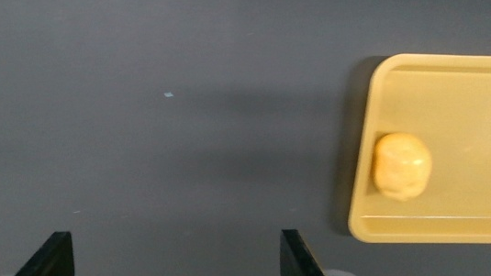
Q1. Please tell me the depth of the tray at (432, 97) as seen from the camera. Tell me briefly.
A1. It's 18.4 inches away.

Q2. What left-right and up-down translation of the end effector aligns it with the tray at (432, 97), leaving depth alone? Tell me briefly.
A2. I'd say 12.5 inches right and 2.5 inches up.

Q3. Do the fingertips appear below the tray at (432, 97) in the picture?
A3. Yes.

